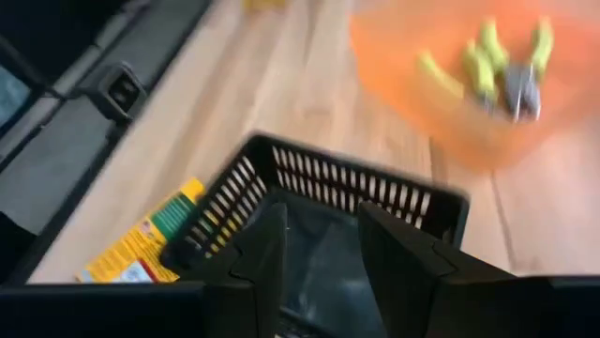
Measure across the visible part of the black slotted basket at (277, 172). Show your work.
Real size ≈ 10.8 cm
Edges: (292, 310), (338, 158)
Size in the image = √((338 - 292)² + (310 - 158)²) = 159 px
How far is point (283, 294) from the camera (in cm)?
21.1
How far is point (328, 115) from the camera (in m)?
0.309
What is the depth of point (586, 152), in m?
0.237
